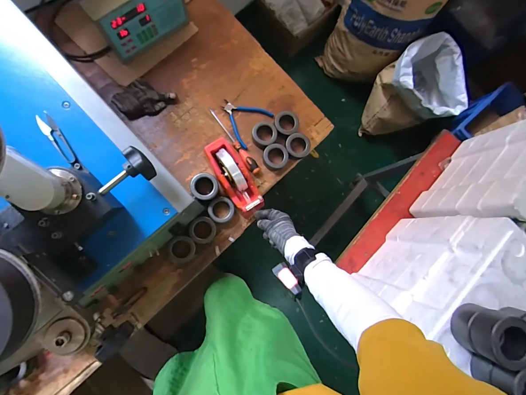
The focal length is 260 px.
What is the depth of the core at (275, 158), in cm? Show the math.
Edge pixels: (275, 143), (275, 170)
True span across the view ≈ 7.7 cm
Apparent span = 170 - 143 = 27 px
Depth = focal length · true span / apparent span = 260 · 7.7 / 27 = 74.1 cm
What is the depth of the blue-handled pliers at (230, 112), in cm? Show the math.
Edge pixels: (225, 99), (247, 149)
True span across the view ≈ 15.6 cm
Apparent span = √((247 - 225)² + (149 - 99)²) = 55 px
Depth = focal length · true span / apparent span = 260 · 15.6 / 55 = 73.7 cm
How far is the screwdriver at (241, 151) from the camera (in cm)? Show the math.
Edge pixels: (211, 109), (255, 174)
True span across the view ≈ 21.8 cm
Apparent span = √((255 - 211)² + (174 - 109)²) = 78 px
Depth = focal length · true span / apparent span = 260 · 21.8 / 78 = 72.7 cm
